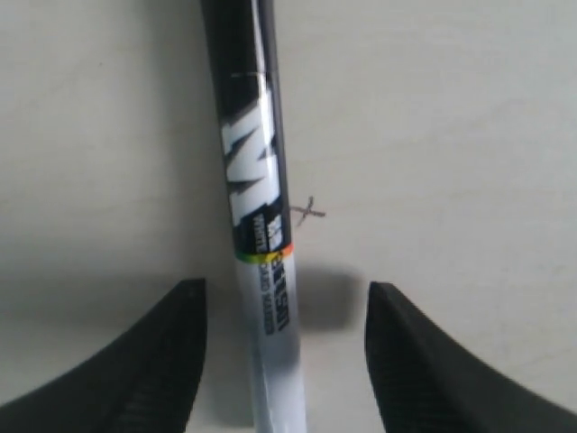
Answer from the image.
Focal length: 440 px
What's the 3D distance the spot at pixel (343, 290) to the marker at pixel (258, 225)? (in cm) Best guess: 4.0 cm.
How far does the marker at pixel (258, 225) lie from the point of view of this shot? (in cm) Looks like 10.0 cm.
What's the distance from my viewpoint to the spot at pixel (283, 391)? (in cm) Roughly 11.7 cm.
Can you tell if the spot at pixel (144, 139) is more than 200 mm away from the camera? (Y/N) N
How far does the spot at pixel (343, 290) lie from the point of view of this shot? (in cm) About 12.6 cm from the camera.
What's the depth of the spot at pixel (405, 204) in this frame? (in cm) That's 11.8 cm.
